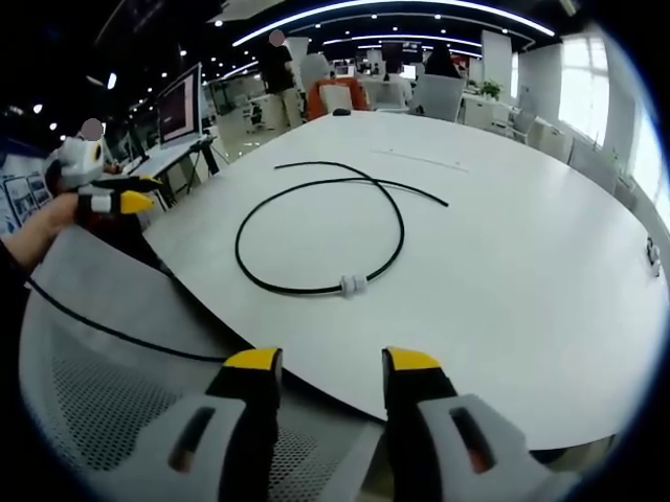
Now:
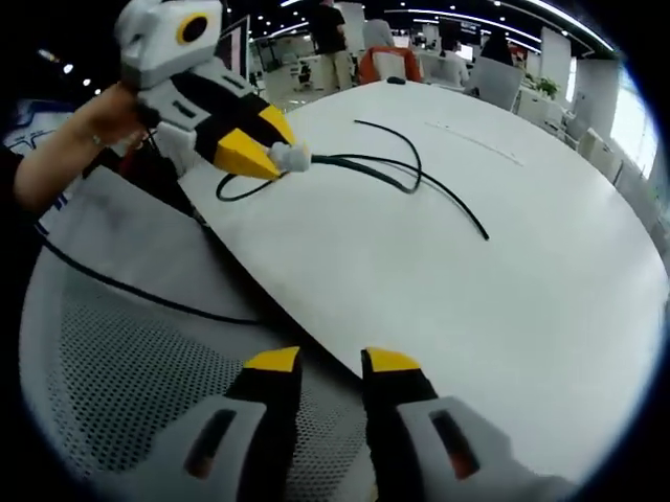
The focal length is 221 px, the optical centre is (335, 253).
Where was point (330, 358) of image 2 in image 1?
[306, 385]
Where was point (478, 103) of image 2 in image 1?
[423, 120]
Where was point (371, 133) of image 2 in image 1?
[321, 170]
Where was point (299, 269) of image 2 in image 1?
[265, 307]
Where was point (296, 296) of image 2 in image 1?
[265, 332]
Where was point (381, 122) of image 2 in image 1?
[330, 158]
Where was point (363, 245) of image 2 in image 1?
[321, 276]
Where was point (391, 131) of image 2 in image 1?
[340, 165]
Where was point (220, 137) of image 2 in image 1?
moved
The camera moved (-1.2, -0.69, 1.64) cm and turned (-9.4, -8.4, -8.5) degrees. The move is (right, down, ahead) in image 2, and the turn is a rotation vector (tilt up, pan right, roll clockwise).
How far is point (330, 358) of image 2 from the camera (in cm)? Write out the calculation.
Same point in image 1: (306, 385)
Lens distortion: too large to triangulate
Depth ≈ 20.9 cm
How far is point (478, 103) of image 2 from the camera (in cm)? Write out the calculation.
Same point in image 1: (423, 120)
Lens distortion: too large to triangulate
Depth ≈ 64.7 cm
